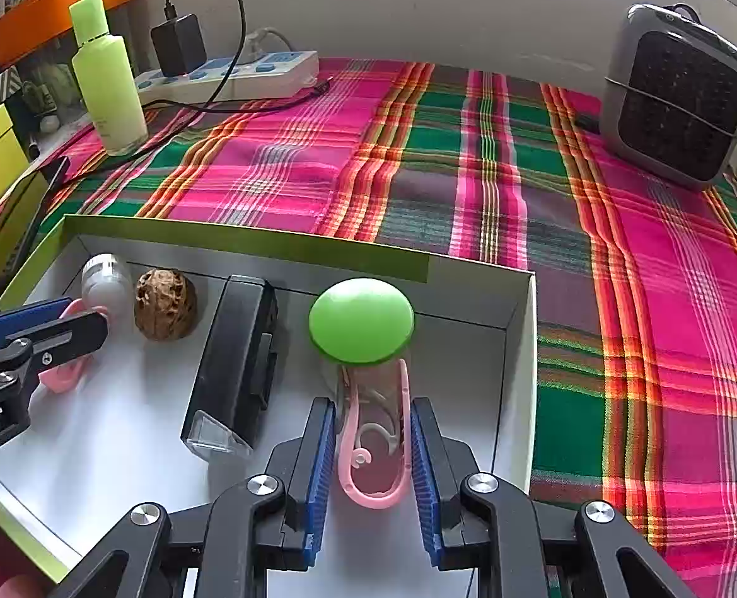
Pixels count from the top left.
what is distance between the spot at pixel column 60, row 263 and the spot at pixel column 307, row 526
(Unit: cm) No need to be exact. 21 centimeters
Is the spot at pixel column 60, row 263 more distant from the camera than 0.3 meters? No
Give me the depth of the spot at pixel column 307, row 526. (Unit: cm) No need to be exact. 7 centimeters
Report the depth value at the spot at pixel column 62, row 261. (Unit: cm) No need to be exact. 17 centimeters
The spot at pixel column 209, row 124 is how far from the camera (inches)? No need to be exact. 11 inches
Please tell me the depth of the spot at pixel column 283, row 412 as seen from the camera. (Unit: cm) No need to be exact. 14 centimeters
